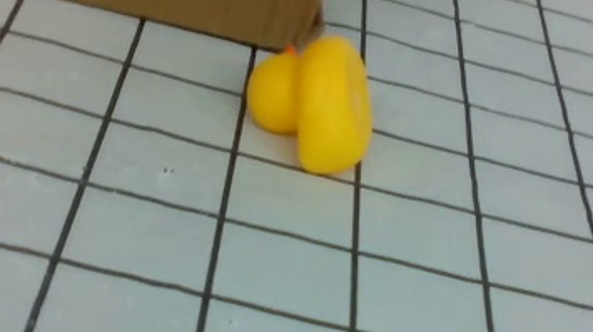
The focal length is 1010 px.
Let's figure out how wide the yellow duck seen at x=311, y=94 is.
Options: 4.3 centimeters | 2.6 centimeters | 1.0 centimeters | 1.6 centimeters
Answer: 4.3 centimeters
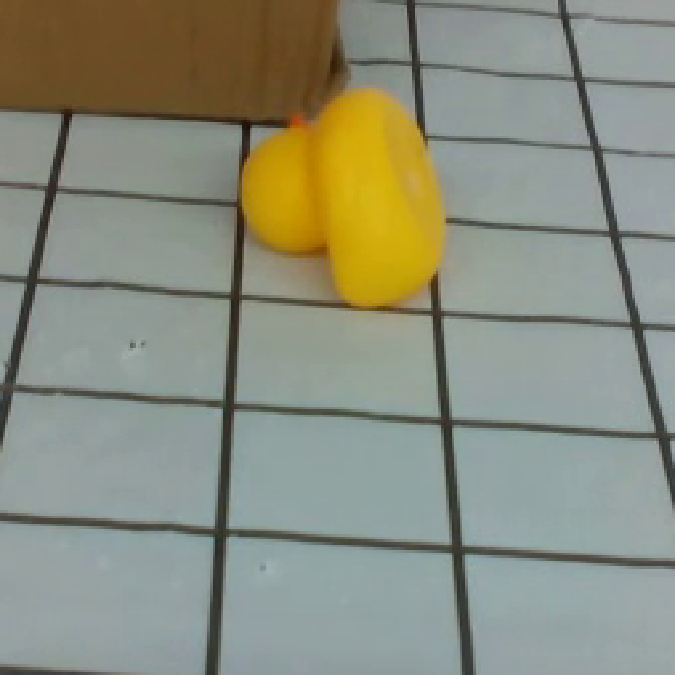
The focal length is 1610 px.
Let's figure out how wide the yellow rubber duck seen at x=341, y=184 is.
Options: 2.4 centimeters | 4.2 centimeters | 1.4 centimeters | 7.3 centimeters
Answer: 4.2 centimeters
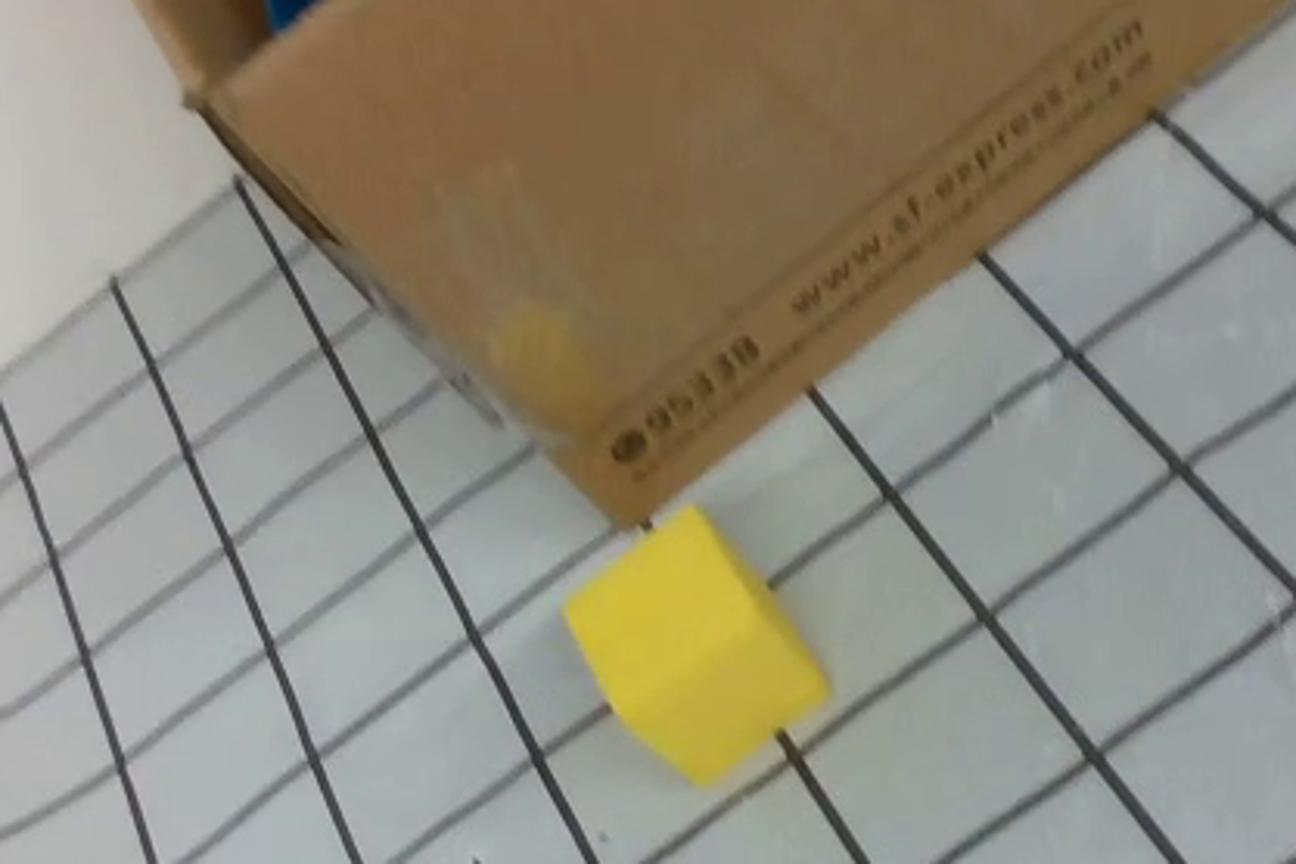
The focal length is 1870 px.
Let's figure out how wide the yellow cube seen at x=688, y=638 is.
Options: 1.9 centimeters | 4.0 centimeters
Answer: 4.0 centimeters
